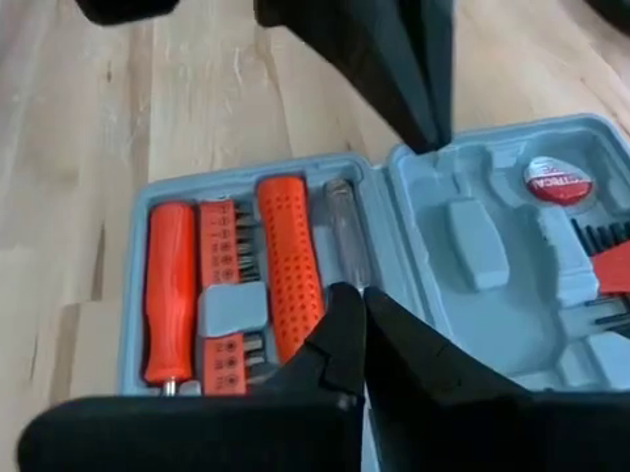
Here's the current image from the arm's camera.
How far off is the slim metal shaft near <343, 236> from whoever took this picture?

Roughly 20.2 centimetres.

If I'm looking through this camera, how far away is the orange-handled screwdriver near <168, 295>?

Somewhere near 19.2 centimetres.

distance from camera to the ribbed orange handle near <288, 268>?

It's roughly 19.5 centimetres from the lens.

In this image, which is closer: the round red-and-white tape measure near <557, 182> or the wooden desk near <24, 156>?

I'd say the round red-and-white tape measure.

